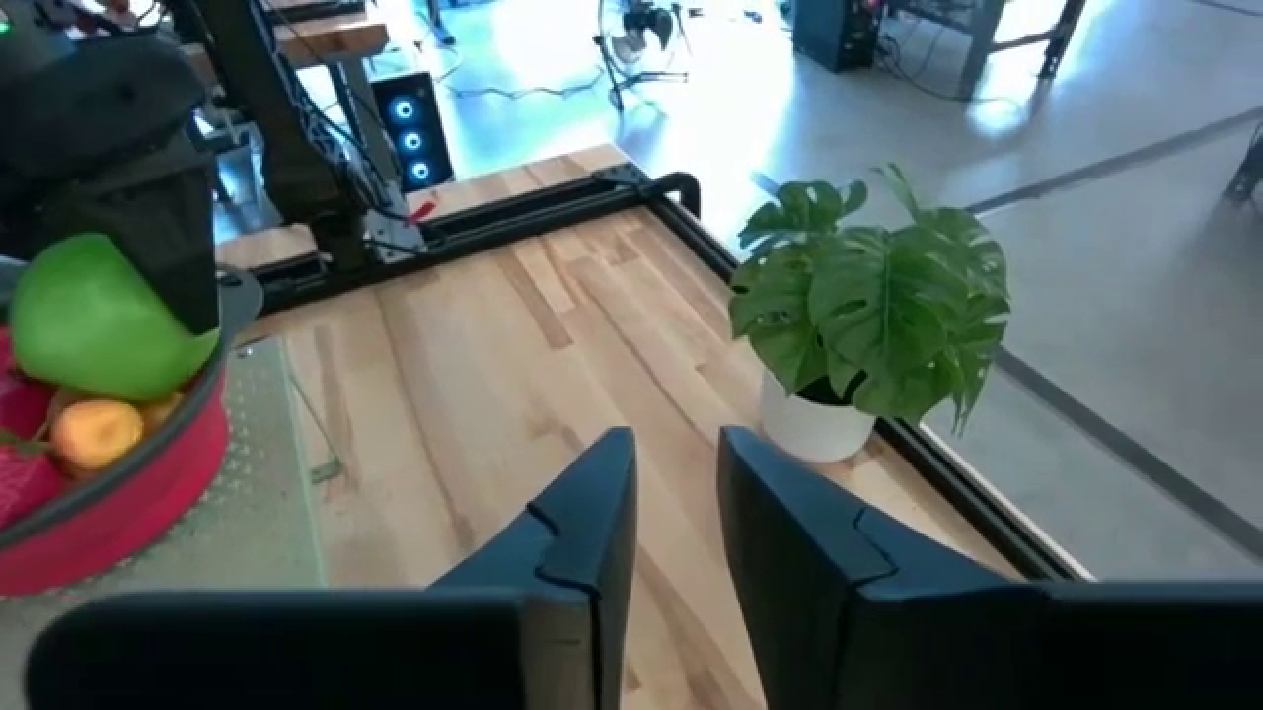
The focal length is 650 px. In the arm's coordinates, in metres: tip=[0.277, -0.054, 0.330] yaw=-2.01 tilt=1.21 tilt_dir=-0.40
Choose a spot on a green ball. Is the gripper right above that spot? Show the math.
Green ball: at (103, 344)
Where the gripper would land: below the image
Error right in the image ≈ -0.244 m
Error up in the image ≈ 0.137 m
Image right, in the arm's axes = (cos(yaw), sin(yaw)) = (cos(-2.01), sin(-2.01)) = (-0.425, -0.905)
Image up, in the arm's axes = (-sin(yaw), cos(yaw)) = (0.905, -0.425)
Move = error right × image right + error up × image up = -0.244 × (-0.425, -0.905) + 0.137 × (0.905, -0.425) = (0.228, 0.163) m
New position = tip + move = (0.277, -0.054) + (0.228, 0.163) = (0.505, 0.109) m
Distance to move = √(0.228² + 0.163²) = 0.280 m
Lined up (within 0.02 m)? 0.280 ≥ 0.02, so no
